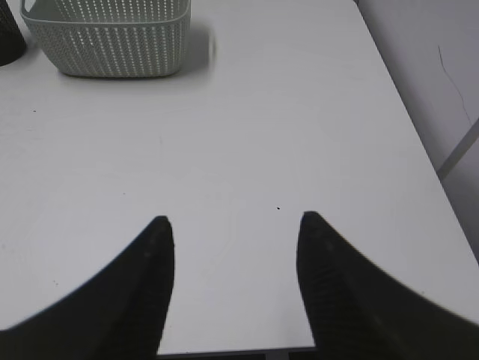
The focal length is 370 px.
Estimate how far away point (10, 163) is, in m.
0.409
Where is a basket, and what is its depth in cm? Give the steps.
Location: (113, 38)
Edge pixels: (34, 39), (188, 39)
Apparent size = 188 - 34 = 154 px
Actual size ≈ 18.7 cm
Distance = focal length · actual size / apparent size = 370 · 18.7 / 154 = 44.9 cm
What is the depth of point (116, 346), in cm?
6.6
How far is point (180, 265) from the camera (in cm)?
34.3
